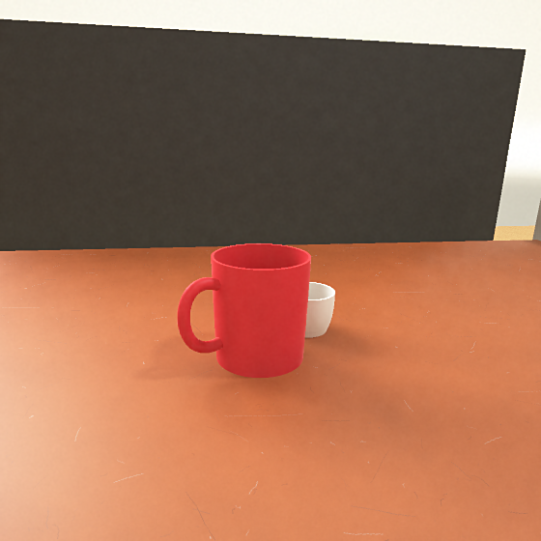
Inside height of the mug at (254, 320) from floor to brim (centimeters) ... 9
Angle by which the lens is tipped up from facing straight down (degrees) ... 73
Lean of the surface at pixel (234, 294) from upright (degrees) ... 2
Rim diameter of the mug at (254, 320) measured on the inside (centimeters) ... 8
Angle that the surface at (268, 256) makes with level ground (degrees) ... 89
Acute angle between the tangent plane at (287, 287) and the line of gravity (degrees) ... 1
